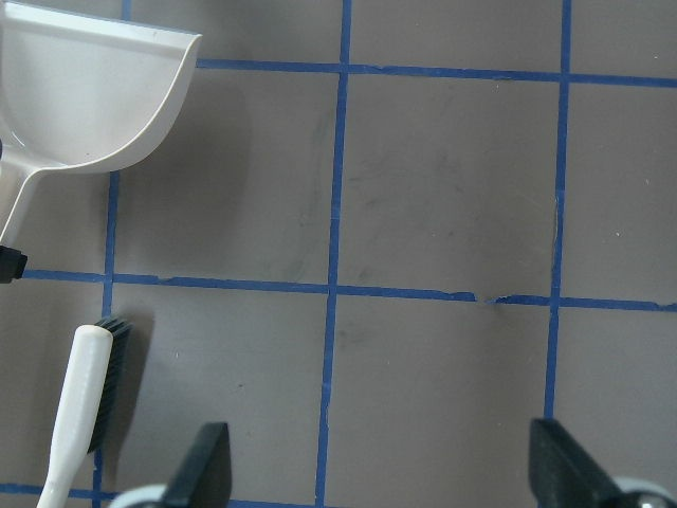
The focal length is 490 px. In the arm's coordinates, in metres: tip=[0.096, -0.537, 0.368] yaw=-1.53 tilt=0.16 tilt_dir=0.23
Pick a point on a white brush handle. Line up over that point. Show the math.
White brush handle: pixel (92, 341)
Where the gripper would land: (364, 328)
Offset right in the image: about -0.264 m
Offset up in the image: about -0.002 m
Image right, in the arm's axes = (cos(yaw), sin(yaw)) = (cos(-1.53), sin(-1.53)) = (0.041, -0.999)
Image up, in the arm's axes = (-sin(yaw), cos(yaw)) = (0.999, 0.041)
Move = offset right * image right + offset up * image up = -0.264 * (0.041, -0.999) + (-0.002) * (0.999, 0.041) = (-0.013, 0.264) m
Goal = tip + move = (0.096, -0.537) + (-0.013, 0.264) = (0.083, -0.273) m
Length of the move = sqrt((-0.013)^2 + 0.264^2) = 0.264 m
Lined up already (within 0.02 m)? 0.264 >= 0.02, so no
